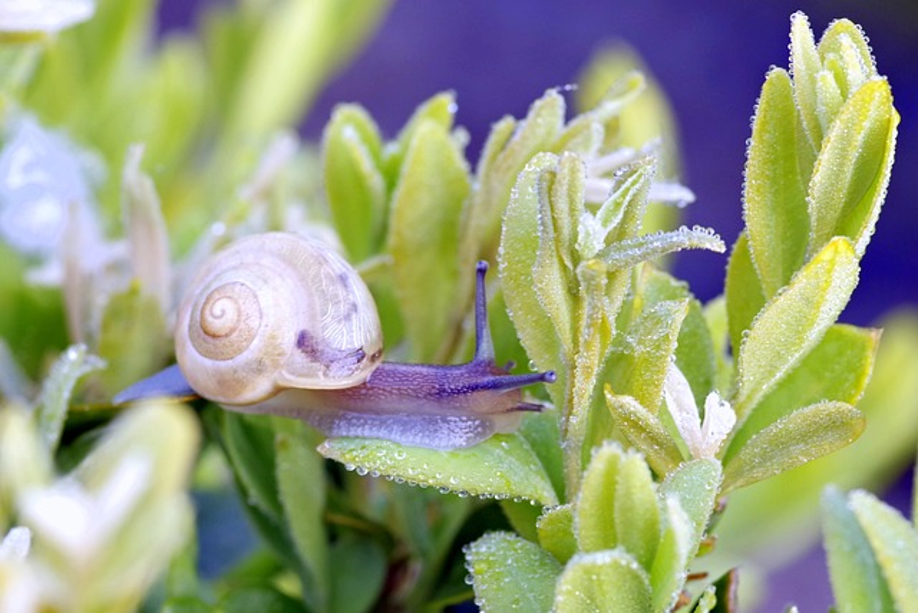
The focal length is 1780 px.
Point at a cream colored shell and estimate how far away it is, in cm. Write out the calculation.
Pixel: (276, 322)
Edge pixels: (175, 332), (375, 310)
Size in pixels = √((375 − 175)² + (332 − 310)²) = 201 px
Actual size ≈ 1.7 cm
Distance = focal length × actual size / size in pixels = 1780 × 1.7 / 201 = 15.1 cm
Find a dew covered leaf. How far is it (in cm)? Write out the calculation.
Pixel: (524, 272)
Edge pixels: (527, 165), (555, 404)
Size in pixels = √((555 − 527)² + (404 − 165)²) = 241 px
Actual size ≈ 1.7 cm
Distance = focal length × actual size / size in pixels = 1780 × 1.7 / 241 = 12.6 cm
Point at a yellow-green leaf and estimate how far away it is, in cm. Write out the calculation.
Pixel: (453, 468)
Edge pixels: (319, 451), (548, 480)
Size in pixels = √((548 − 319)² + (480 − 451)²) = 231 px
Actual size ≈ 1.6 cm
Distance = focal length × actual size / size in pixels = 1780 × 1.6 / 231 = 12.3 cm
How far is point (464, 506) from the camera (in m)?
0.145
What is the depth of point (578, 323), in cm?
12.4
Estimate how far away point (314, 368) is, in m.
0.151
